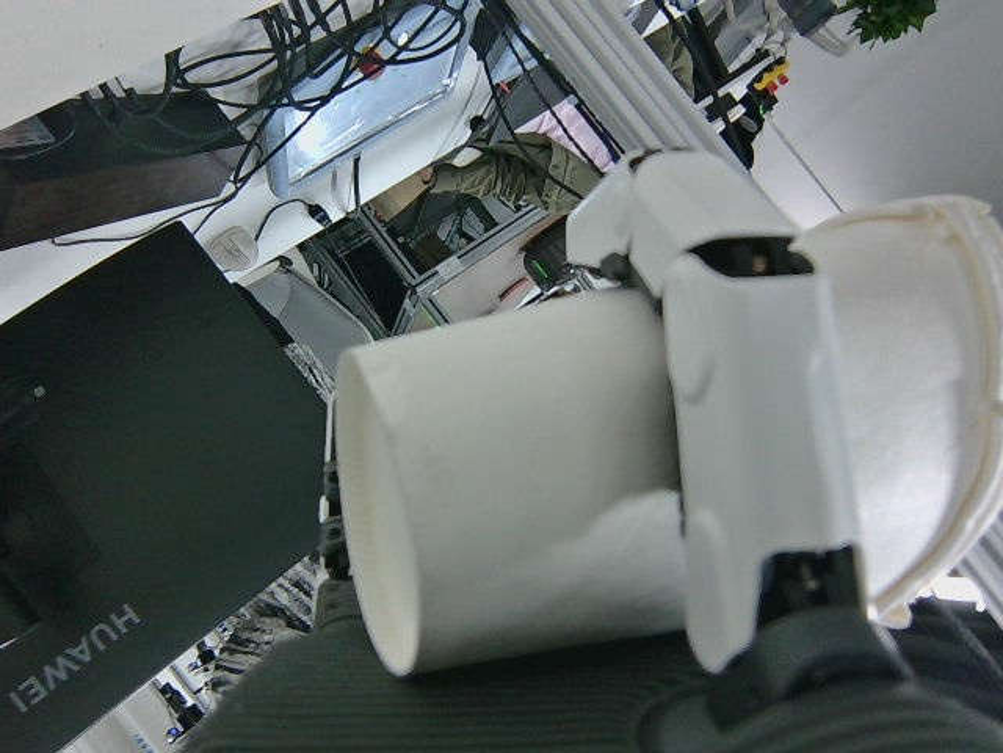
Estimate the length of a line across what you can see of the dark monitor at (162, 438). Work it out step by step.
Actual size ≈ 36.5 cm
Edges: (162, 231), (162, 667)
Size in pixels = 667 − 231 = 436 px
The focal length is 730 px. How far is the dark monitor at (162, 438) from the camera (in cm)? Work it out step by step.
Distance = focal length × actual size / size in pixels = 730 × 36.5 / 436 = 61.1 cm
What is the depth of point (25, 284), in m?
0.755
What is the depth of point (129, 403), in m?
0.597
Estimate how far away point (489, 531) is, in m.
0.101
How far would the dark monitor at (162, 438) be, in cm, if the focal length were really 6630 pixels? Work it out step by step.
Distance = focal length × actual size / size in pixels = 6630 × 36.5 / 436 = 555.0 cm
